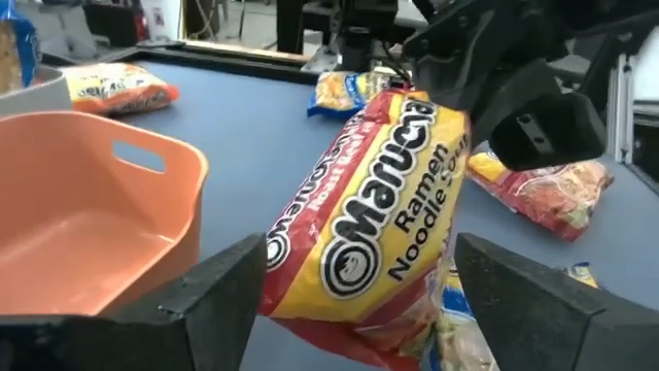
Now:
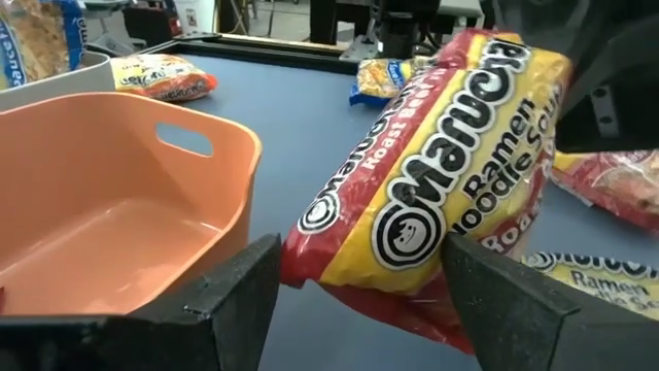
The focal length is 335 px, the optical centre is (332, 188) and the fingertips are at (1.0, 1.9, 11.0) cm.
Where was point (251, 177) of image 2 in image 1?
[199, 194]
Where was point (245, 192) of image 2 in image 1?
[194, 206]
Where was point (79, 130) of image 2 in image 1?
[33, 148]
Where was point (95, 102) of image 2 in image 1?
[49, 121]
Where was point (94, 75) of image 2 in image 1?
[48, 92]
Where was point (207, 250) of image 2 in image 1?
[158, 260]
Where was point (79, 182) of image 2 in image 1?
[34, 197]
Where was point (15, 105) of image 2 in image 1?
out of view
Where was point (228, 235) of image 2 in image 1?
[178, 246]
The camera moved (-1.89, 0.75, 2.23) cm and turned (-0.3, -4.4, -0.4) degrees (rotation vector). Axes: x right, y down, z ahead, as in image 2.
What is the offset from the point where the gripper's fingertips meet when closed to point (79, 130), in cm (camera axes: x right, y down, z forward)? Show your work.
In image 1: (33, 148)
Lens distortion: small
With the camera's turn undone = (33, 148) rotated by (0.3, 4.4, 0.4) degrees = (76, 147)
Shift in y = 147 - 130 = 17 px
Pixels from centre = 147 - 188 = -41 px
Depth = (focal length * move down - pixels from centre * move ahead) / shift = (335 * 0.75 - (-41) * 2.23) / 17 = (251.25 - (-91.43)) / 17 = 342.68 / 17 = 20.2 cm
Right of the camera ≈ -15.5 cm
Down from the camera ≈ -3.5 cm
Offset = (right, down, depth) - fingertips = (-15.5, -3.5, 20.2) - (1.0, 1.9, 11.0) = (-16.5, -5.4, 9.2) cm
Between the fingers? no
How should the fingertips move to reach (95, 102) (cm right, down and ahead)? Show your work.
In image 1: (49, 121)
Lens distortion: small
With the camera's turn undone = (49, 121) rotated by (0.3, 4.4, 0.4) degrees = (91, 121)
Shift in y = 121 - 102 = 19 px
Pixels from centre = 121 - 188 = -67 px
Depth = (focal length * move down - pixels from centre * move ahead) / shift = (335 * 0.75 - (-67) * 2.23) / 19 = (251.25 - (-149.41)) / 19 = 400.66 / 19 = 21.1 cm
Right of the camera ≈ -15.2 cm
Down from the camera ≈ -5.5 cm
Offset = (right, down, depth) - fingertips = (-15.2, -5.5, 21.1) - (1.0, 1.9, 11.0) = (-16.2, -7.4, 10.1) cm
Between the fingers? no
